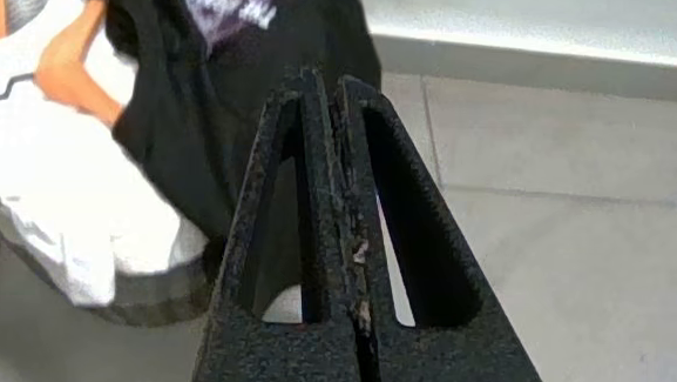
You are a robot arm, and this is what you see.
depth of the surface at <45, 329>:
86.6 cm
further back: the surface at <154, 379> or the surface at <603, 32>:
The surface at <603, 32>
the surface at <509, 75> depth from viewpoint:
125.9 cm
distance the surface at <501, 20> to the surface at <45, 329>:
79.8 cm
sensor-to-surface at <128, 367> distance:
85.9 cm
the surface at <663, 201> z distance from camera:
117.3 cm
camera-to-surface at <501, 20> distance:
118.9 cm
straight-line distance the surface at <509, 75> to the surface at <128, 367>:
76.0 cm
